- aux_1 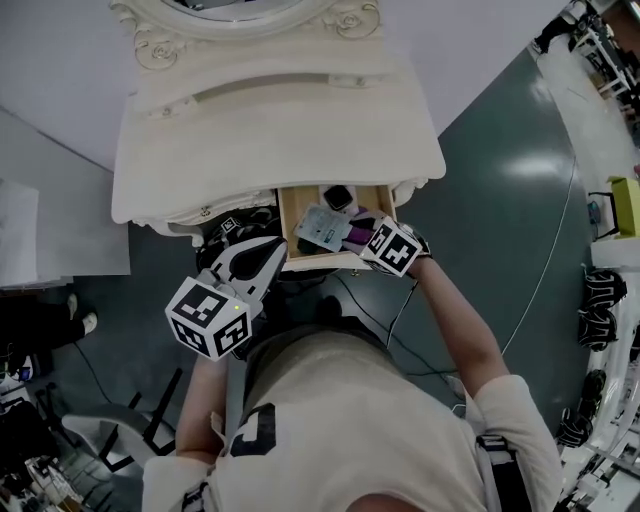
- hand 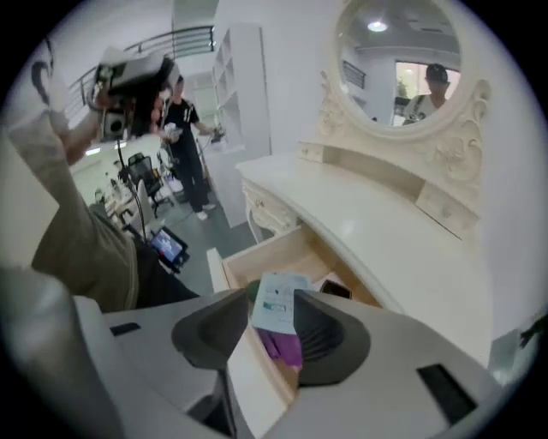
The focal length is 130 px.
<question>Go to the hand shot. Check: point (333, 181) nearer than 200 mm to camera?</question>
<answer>No.</answer>
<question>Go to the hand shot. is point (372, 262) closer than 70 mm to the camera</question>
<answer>No.</answer>
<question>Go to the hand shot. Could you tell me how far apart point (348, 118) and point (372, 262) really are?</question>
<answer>565 mm.</answer>
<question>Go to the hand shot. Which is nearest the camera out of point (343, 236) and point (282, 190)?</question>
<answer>Point (343, 236).</answer>
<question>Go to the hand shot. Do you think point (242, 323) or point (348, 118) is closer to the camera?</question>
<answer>Point (242, 323).</answer>
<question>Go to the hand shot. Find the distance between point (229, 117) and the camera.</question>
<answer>1260 mm.</answer>
